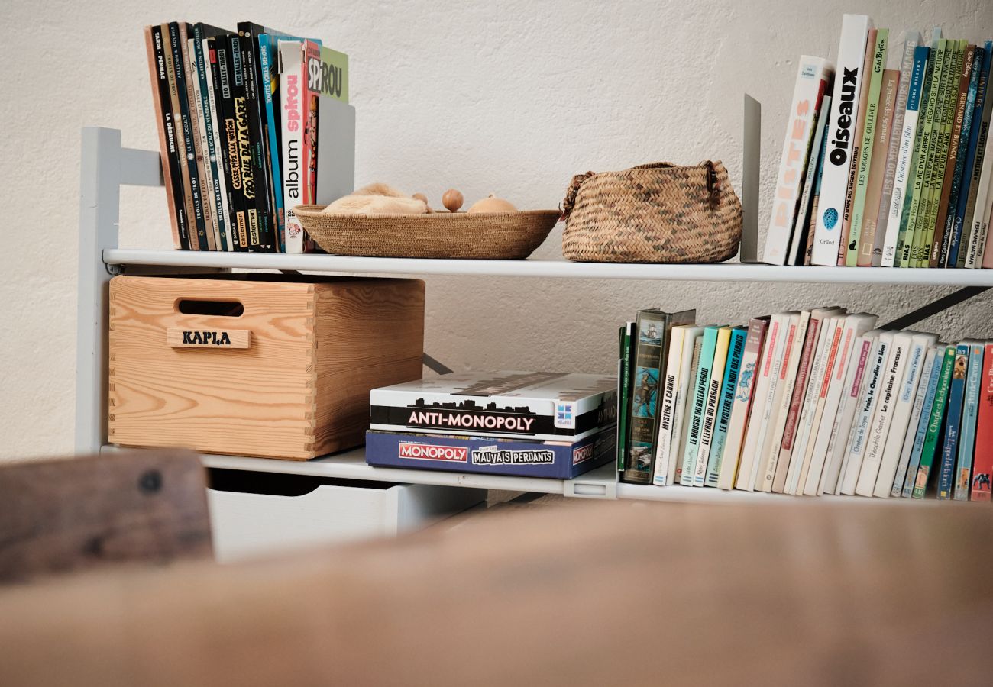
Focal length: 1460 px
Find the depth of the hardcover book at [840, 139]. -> Approx. 1.7 m
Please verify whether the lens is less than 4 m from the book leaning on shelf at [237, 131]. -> Yes
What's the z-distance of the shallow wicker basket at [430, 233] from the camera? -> Approx. 1.8 m
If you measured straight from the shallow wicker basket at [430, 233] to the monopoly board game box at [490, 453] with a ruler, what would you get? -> Approx. 0.3 m
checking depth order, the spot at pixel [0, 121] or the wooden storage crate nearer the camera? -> The wooden storage crate
